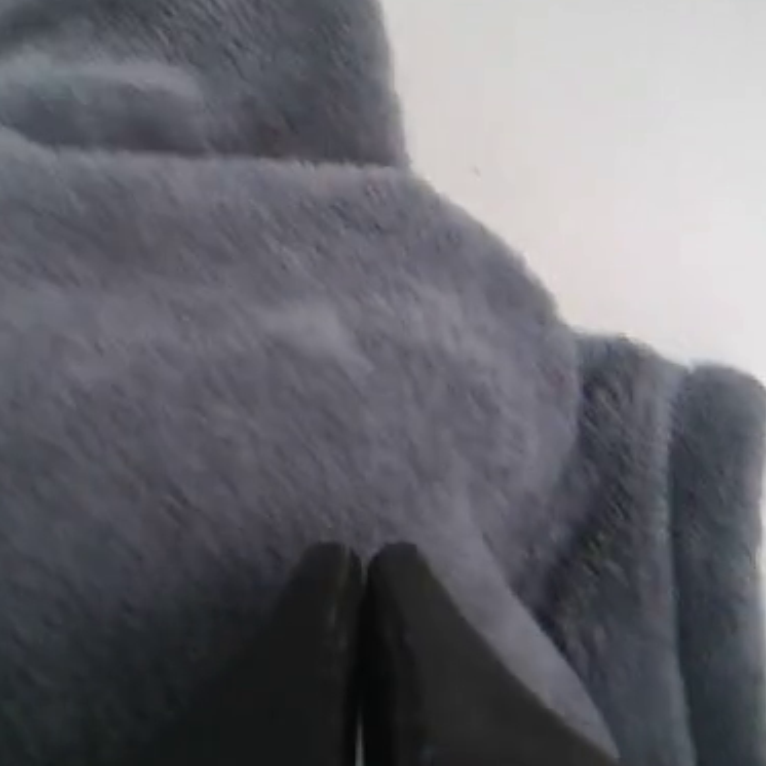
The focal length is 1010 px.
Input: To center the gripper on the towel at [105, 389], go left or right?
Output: left
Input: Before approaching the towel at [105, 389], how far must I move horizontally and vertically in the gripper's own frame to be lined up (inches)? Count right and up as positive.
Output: [-1.4, 0.9]
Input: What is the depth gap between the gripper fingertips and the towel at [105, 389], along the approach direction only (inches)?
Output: 1.5
